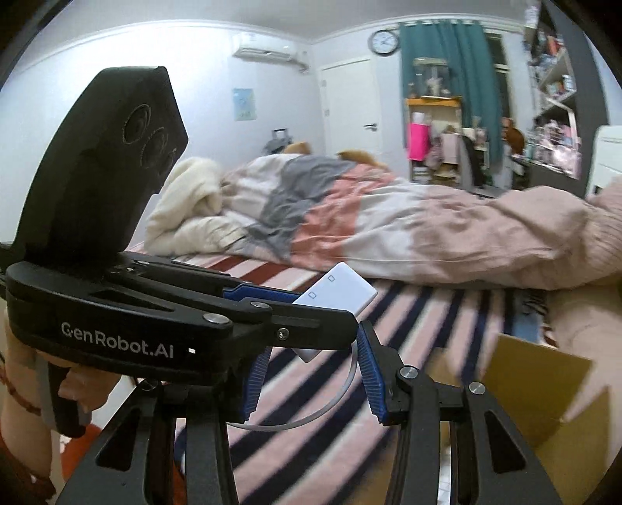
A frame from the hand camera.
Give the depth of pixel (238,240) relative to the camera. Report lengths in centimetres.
approx. 72.1cm
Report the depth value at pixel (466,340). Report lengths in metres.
approx. 0.344m
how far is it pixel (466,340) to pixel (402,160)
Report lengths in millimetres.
approx. 2860mm
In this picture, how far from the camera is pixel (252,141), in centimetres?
approx. 239.9cm
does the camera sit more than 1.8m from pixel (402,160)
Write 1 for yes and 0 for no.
1
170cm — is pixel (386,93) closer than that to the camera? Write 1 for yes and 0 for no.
0
